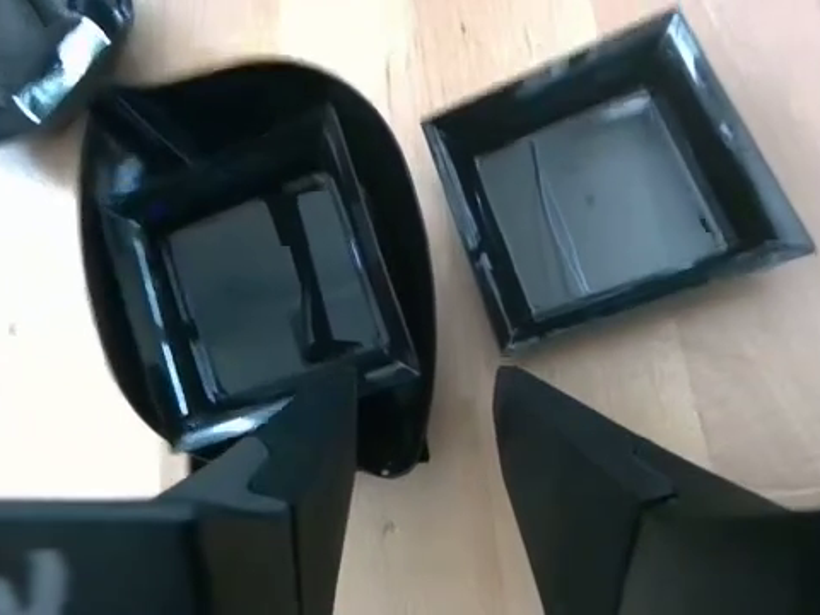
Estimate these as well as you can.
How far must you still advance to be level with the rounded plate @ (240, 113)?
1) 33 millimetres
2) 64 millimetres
1
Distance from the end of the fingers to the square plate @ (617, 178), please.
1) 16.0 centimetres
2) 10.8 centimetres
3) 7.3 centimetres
3
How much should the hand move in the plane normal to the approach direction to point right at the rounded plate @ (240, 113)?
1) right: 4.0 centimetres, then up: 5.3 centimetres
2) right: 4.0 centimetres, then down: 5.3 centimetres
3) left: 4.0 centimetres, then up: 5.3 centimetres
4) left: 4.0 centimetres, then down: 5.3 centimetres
3
